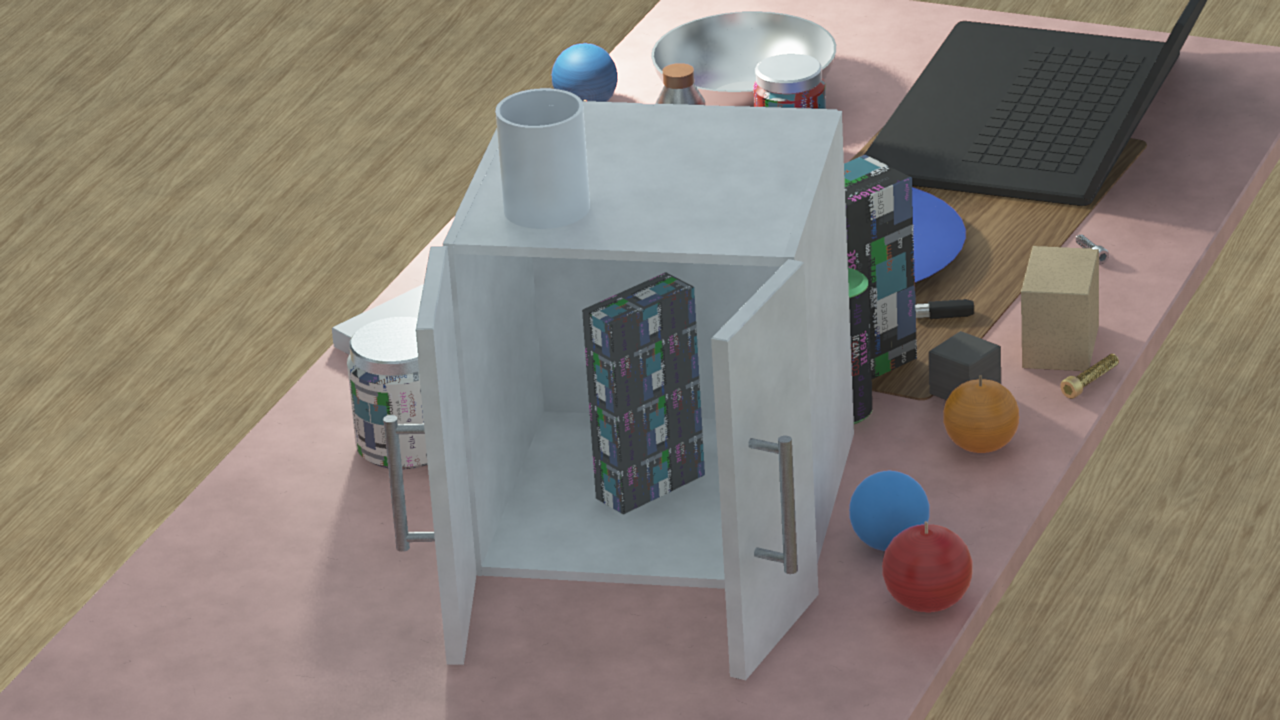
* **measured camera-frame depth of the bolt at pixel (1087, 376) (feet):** 13
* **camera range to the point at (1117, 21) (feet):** 21
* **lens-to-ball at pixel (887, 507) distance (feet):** 12
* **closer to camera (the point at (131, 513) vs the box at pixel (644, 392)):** box at pixel (644, 392)
